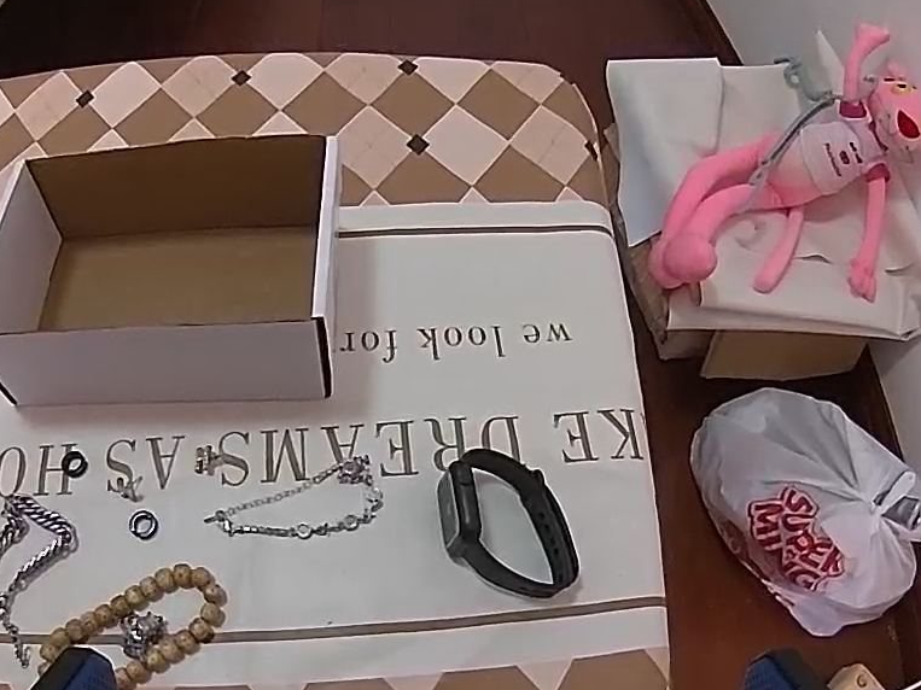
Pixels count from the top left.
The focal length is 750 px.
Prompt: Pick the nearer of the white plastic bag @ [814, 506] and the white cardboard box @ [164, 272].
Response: The white cardboard box.

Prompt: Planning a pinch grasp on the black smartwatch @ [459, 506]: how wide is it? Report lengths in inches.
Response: 3.0 inches.

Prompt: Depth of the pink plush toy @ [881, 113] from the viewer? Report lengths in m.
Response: 0.658 meters.

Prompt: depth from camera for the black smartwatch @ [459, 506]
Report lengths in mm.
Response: 328 millimeters.

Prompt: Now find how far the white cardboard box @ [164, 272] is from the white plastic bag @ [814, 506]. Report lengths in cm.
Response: 61.5 centimeters.

